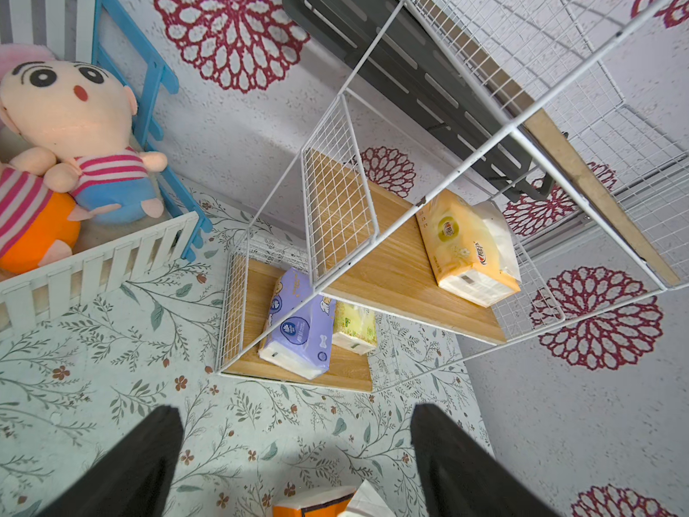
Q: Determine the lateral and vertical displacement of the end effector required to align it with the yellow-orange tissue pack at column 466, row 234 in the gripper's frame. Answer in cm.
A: right 19.4 cm; down 4.6 cm
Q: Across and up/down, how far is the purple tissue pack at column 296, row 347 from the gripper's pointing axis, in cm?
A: left 1.1 cm; down 21.0 cm
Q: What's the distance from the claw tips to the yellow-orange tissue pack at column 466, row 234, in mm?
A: about 324 mm
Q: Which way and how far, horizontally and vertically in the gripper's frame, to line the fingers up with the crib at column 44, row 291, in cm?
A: left 25.7 cm; down 7.1 cm
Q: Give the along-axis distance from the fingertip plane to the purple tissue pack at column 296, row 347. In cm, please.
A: about 25.4 cm
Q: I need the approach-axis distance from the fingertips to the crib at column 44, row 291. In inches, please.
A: about 7.0 in
